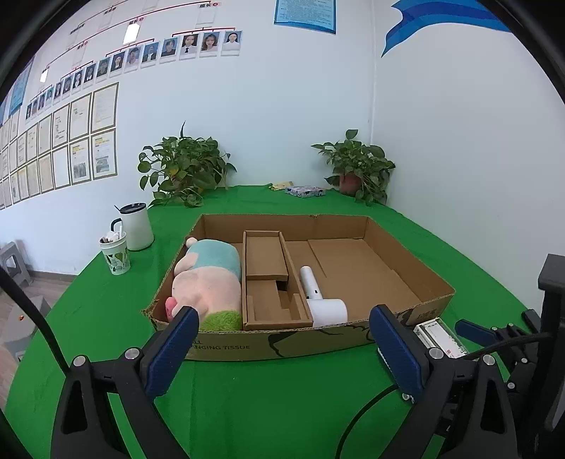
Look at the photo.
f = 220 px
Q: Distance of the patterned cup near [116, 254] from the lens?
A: 35.1 centimeters
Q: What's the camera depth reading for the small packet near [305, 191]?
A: 102.1 centimeters
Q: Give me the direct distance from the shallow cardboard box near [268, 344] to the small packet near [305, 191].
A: 88.8 centimeters
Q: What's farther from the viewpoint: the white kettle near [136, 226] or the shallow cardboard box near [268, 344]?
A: the white kettle
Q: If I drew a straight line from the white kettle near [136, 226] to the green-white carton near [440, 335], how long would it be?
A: 65.5 centimeters
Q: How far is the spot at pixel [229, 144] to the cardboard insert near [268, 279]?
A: 99.2 centimeters
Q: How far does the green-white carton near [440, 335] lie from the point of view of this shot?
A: 23.4 centimeters
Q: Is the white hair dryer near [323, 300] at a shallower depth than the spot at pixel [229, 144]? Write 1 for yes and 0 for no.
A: 1
